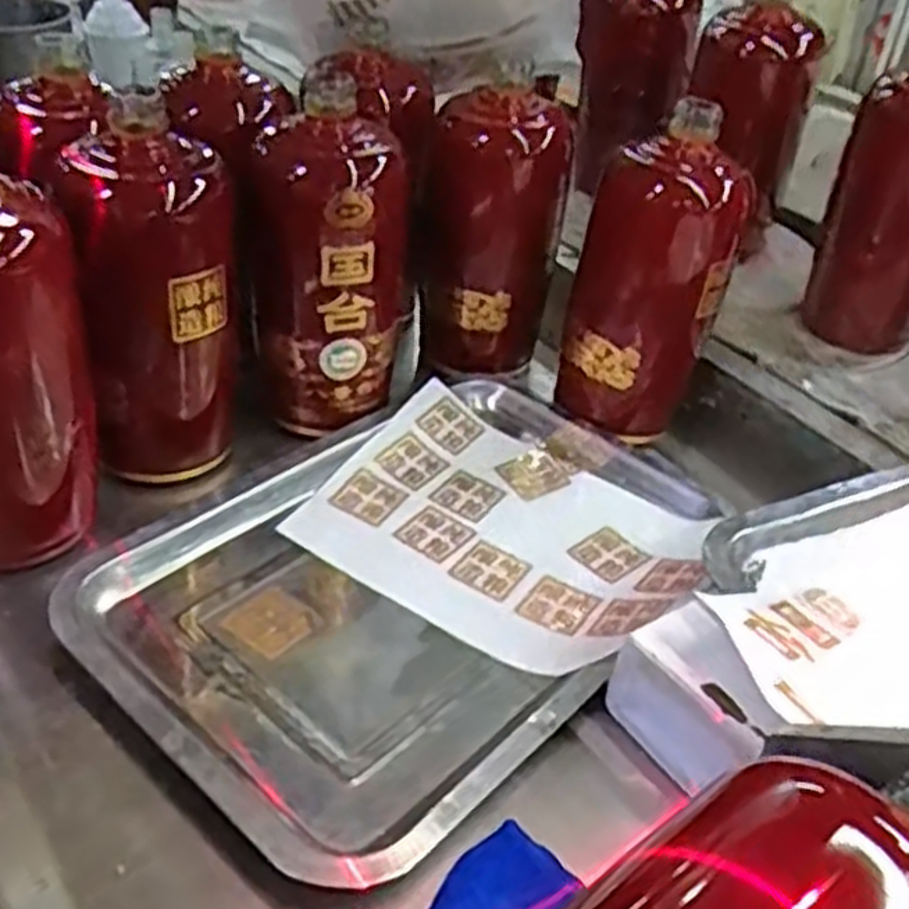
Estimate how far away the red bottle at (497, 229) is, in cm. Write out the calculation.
Edge pixels: (509, 83), (476, 375)
Real size: about 17.8 cm
Size in the image = sqrt((509 - 476)^2 + (375 - 83)^2) = 294 px
Focal length: about 960 px
Distance from the camera = focal length * real size / size in the image = 960 * 17.8 / 294 = 58.1 cm
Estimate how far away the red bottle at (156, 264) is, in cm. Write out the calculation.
Edge pixels: (124, 93), (196, 478)
Real size: about 19.5 cm
Size in the image = sqrt((196 - 124)^2 + (478 - 93)^2) = 392 px
Distance from the camera = focal length * real size / size in the image = 960 * 19.5 / 392 = 47.8 cm
